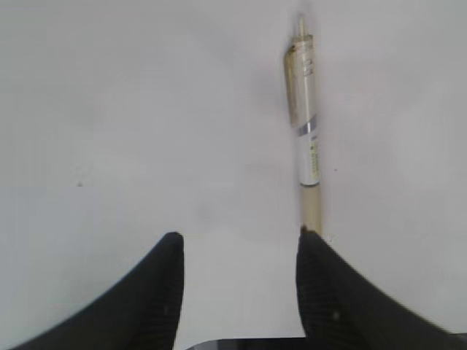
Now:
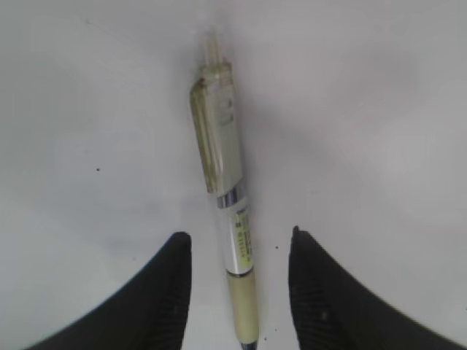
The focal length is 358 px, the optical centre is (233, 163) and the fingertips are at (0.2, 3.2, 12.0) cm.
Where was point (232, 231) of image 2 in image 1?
[306, 152]
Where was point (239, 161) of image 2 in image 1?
[314, 101]
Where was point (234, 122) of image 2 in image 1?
[312, 74]
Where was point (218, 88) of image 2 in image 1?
[304, 51]
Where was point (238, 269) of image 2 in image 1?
[309, 181]
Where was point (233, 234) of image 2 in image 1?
[307, 155]
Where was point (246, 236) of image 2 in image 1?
[317, 157]
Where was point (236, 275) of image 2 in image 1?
[307, 185]
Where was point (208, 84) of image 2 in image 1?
[297, 49]
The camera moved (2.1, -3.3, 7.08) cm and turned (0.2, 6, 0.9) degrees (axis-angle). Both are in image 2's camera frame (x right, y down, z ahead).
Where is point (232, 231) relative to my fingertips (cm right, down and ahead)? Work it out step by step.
Match in image 1: (306, 152)
Lens distortion: small
With the camera's turn undone = (306, 152) rotated by (-0.2, -6, -0.9) degrees = (267, 153)
Parallax in y = 153 - 231 = -78 px
Pixels from centre = 153 - 163 = -10 px
Depth = (focal length * move down - pixels from centre * move ahead) / parallax = (358 * (-3.3) - (-10) * 7.08) / (-78) = (-1181.4 - (-70.8)) / (-78) = -1110.6 / (-78) = 14.2 cm
Right of the camera = (x - centre x) * depth / focal length = (232 - 233) * 14.2 / 358 = 0.0 cm
Down from the camera = (y - centre y) * depth / focal length = (231 - 163) * 14.2 / 358 = 2.7 cm
From the fingertips = (right, down, depth) - fingertips = (0.0, 2.7, 14.2) - (0.2, 3.2, 12.0) = (-0.2, -0.5, 2.2) cm
Between the fingers? no
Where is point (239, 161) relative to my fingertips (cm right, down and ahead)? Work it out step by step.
Match in image 1: (314, 101)
Lens distortion: small
With the camera's turn undone = (314, 101) rotated by (-0.2, -6, -0.9) degrees = (274, 102)
Parallax in y = 102 - 161 = -59 px
Pixels from centre = 102 - 163 = -61 px
Depth = (focal length * move down - pixels from centre * move ahead) / parallax = (358 * (-3.3) - (-61) * 7.08) / (-59) = (-1181.4 - (-431.88)) / (-59) = -749.52 / (-59) = 12.7 cm
Right of the camera = (x - centre x) * depth / focal length = (239 - 233) * 12.7 / 358 = 0.2 cm
Down from the camera = (y - centre y) * depth / focal length = (161 - 163) * 12.7 / 358 = -0.1 cm
From the fingertips = (right, down, depth) - fingertips = (0.2, -0.1, 12.7) - (0.2, 3.2, 12.0) = (0.0, -3.3, 0.7) cm
Between the fingers? no
